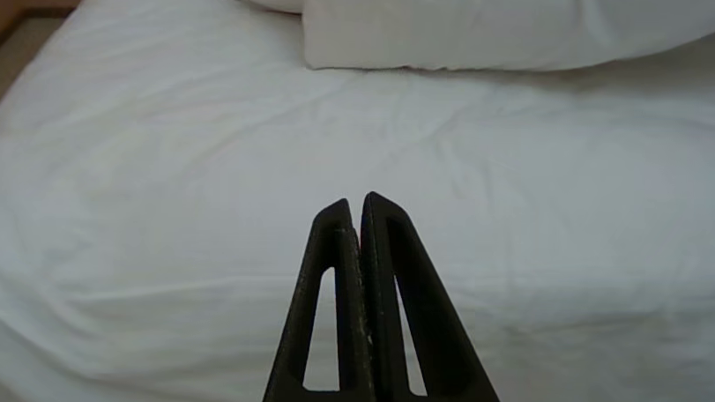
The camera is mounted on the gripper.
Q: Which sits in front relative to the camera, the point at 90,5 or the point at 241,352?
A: the point at 241,352
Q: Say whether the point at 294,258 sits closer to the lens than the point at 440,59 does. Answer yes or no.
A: yes
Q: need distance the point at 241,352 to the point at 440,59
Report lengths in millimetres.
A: 302 mm
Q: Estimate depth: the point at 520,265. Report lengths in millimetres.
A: 373 mm
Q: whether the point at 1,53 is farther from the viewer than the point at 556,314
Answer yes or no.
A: yes
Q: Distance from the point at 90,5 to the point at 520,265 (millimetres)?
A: 611 mm
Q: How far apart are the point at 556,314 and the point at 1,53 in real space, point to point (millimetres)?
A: 2208 mm
